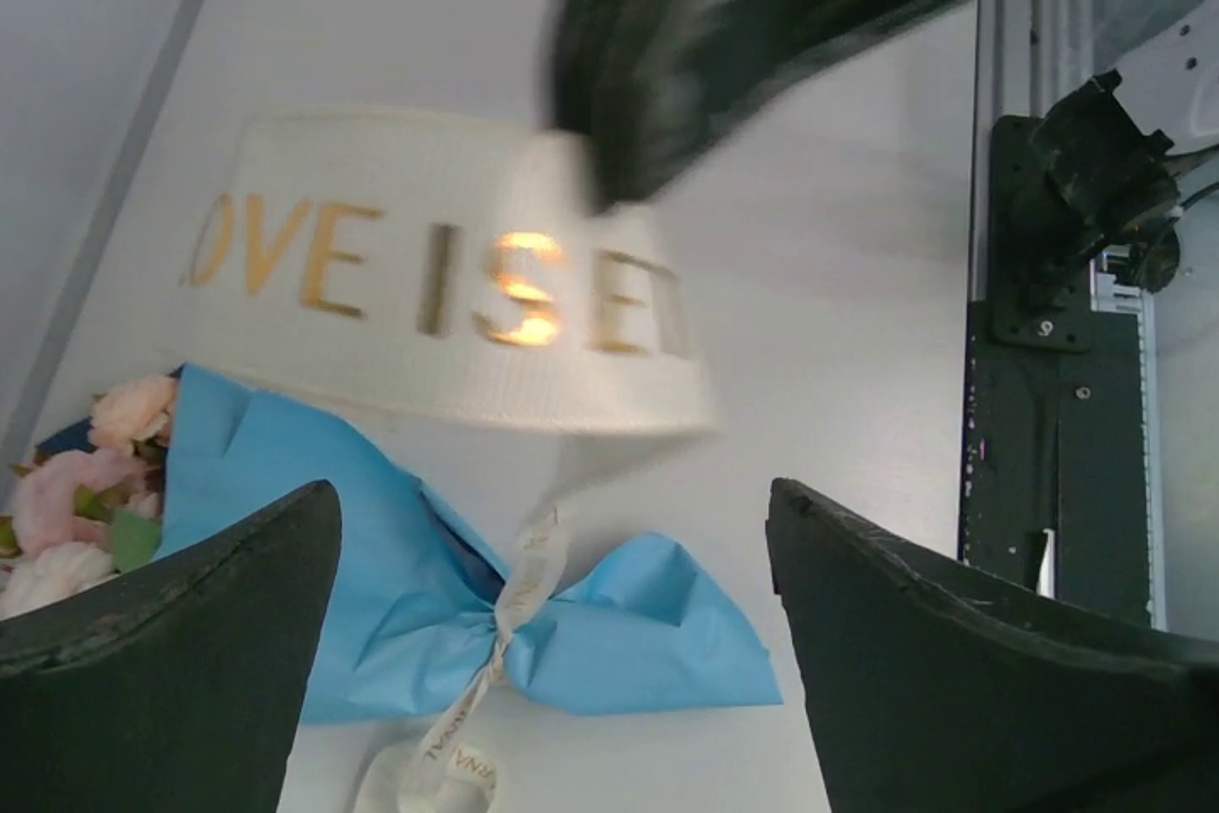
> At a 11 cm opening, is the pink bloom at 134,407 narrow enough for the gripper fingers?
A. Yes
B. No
A.
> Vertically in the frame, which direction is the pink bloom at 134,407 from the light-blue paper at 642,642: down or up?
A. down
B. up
B.
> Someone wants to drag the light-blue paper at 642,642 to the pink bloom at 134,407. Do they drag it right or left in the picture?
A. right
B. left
B.
